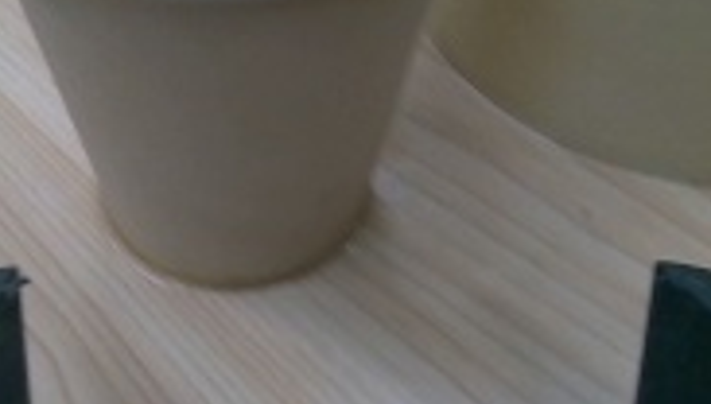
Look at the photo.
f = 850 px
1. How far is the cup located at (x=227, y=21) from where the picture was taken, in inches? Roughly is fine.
4 inches.
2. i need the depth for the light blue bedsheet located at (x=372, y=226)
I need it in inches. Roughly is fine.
I can't answer that: there isn't a light blue bedsheet in the photo.
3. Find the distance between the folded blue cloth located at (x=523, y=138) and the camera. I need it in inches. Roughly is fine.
I don't see a folded blue cloth.
